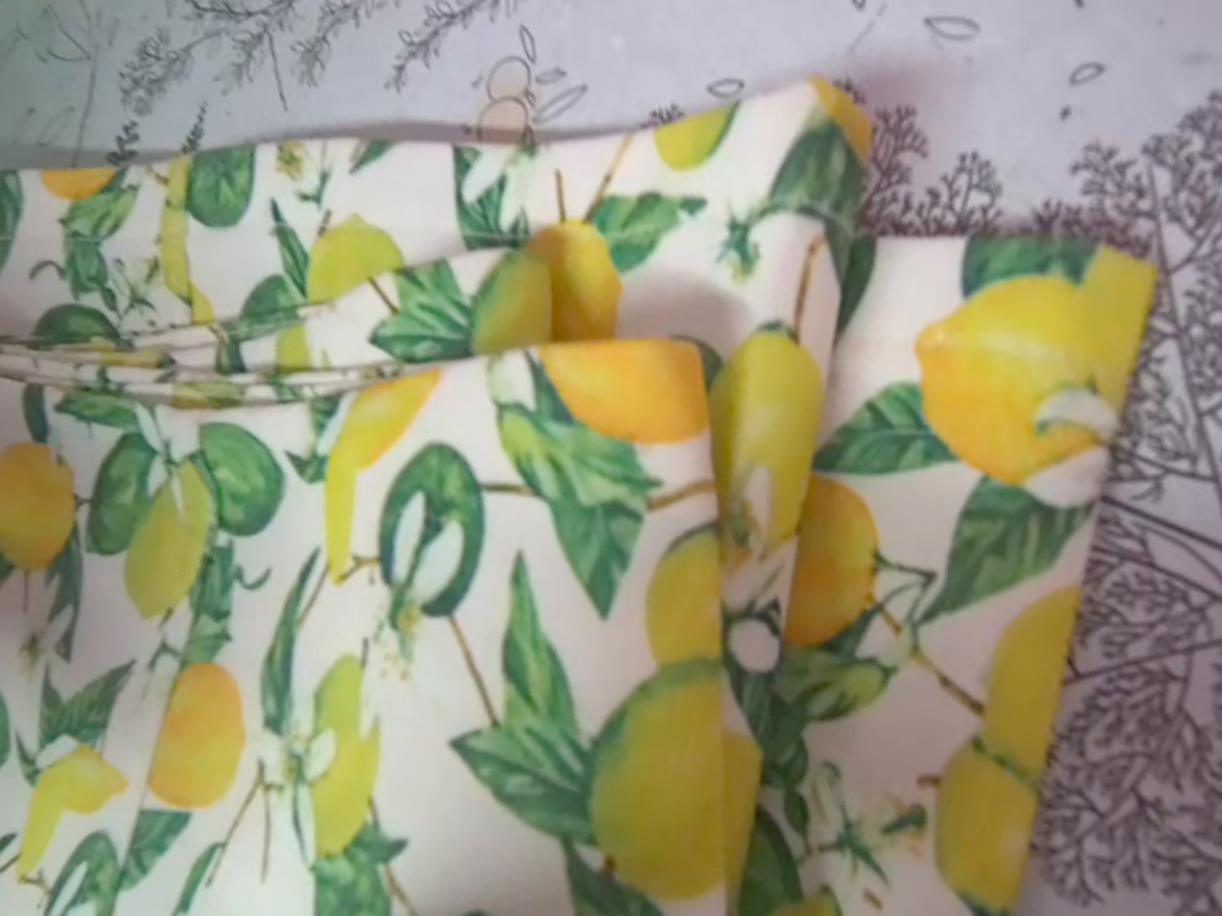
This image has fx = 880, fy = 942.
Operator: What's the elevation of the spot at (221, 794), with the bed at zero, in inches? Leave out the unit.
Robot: 0.7
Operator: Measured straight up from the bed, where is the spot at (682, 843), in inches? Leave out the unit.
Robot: 1.0
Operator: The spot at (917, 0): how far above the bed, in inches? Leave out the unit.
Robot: 0.0
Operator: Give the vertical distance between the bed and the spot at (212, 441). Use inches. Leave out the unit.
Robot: 0.7
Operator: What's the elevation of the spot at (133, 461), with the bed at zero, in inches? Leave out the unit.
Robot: 0.6
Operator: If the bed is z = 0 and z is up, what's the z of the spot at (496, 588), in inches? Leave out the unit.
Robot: 1.2
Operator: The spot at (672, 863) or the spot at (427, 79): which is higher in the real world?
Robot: spot at (672, 863)
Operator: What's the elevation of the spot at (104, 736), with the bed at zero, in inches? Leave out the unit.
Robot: 0.6
